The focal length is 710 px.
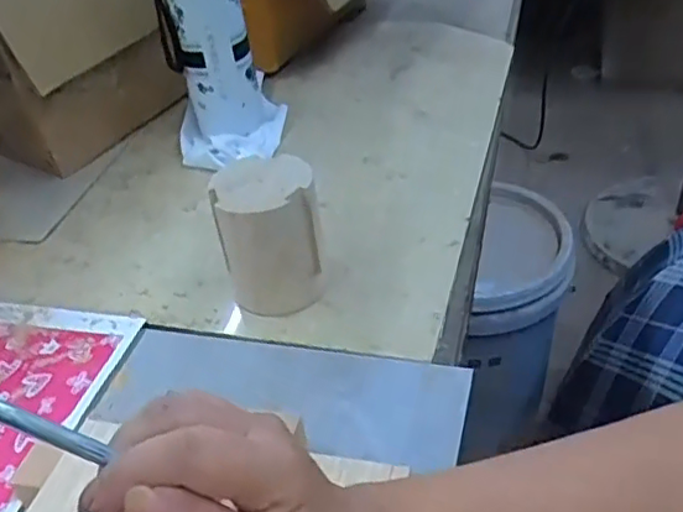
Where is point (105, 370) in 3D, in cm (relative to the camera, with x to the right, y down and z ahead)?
(-17.6, 8.6, 52.9)

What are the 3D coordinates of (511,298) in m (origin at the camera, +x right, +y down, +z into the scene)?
(0.242, 0.061, 1.007)

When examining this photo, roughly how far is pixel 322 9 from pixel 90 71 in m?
0.258

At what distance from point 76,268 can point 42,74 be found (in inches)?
7.41

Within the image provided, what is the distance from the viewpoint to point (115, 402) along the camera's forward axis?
1.663 feet

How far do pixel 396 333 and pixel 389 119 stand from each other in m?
0.309

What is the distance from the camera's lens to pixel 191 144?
2.464ft

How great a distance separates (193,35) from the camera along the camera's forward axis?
2.276 feet

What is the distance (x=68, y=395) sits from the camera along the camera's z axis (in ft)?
1.701

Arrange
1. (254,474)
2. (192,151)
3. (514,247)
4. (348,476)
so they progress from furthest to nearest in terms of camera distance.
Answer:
(514,247), (192,151), (348,476), (254,474)

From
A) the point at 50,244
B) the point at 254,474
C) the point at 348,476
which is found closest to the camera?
the point at 254,474

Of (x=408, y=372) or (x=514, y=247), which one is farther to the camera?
(x=514, y=247)

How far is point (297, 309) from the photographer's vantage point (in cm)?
54.5

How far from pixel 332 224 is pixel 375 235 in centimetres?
3.9

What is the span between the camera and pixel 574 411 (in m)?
0.925

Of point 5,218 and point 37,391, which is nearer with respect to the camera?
point 37,391

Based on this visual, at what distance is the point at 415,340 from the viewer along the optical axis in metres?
0.516

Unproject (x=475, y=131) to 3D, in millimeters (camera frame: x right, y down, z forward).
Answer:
(138, -128, 729)

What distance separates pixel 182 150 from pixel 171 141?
4.0 centimetres

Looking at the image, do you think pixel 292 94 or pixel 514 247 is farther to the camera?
pixel 514 247

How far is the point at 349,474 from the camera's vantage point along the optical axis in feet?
1.341

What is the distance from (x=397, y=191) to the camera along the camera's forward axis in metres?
0.667

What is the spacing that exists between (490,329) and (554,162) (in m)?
1.108
